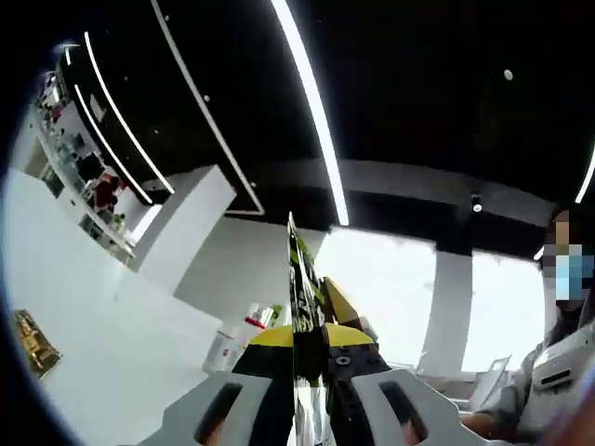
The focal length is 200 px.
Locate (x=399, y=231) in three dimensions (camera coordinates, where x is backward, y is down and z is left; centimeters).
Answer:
(-276.9, -2.2, -140.8)

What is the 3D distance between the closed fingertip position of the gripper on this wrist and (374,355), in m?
0.065

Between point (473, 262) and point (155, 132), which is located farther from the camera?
point (155, 132)

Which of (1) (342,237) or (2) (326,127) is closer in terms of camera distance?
(2) (326,127)

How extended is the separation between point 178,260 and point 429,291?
3388 mm

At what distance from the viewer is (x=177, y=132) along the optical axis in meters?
2.428

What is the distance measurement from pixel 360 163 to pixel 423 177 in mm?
773

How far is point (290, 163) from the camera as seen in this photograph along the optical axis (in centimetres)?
246.6

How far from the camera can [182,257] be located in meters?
2.362

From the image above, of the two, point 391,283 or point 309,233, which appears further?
point 309,233

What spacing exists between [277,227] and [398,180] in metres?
2.065

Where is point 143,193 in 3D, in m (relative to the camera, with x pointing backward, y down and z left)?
(-3.468, -0.952, 3.920)

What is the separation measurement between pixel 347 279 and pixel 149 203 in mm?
4710

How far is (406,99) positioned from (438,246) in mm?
2058

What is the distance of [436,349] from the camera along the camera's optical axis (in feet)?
5.292

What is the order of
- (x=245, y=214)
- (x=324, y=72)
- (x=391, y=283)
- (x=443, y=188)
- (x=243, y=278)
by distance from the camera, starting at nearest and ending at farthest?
(x=324, y=72)
(x=443, y=188)
(x=391, y=283)
(x=243, y=278)
(x=245, y=214)

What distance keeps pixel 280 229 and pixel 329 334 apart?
10.561 feet

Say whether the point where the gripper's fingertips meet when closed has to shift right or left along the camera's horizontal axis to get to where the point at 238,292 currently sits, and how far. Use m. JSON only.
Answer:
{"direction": "left", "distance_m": 0.992}

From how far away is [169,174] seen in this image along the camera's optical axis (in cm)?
337.9

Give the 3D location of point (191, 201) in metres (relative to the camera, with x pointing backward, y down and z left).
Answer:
(-2.435, -0.455, 1.625)

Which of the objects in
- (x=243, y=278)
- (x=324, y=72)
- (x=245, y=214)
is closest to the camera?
(x=324, y=72)

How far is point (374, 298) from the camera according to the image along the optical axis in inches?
89.01

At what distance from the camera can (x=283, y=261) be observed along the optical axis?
9.455 feet

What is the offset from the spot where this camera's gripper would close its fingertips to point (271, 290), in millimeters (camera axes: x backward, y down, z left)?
(-2494, 737, 475)

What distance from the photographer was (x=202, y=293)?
273.2cm

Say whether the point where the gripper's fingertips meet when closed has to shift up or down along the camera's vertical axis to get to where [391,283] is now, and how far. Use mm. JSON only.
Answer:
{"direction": "down", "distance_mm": 602}

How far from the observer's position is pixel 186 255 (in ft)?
7.930
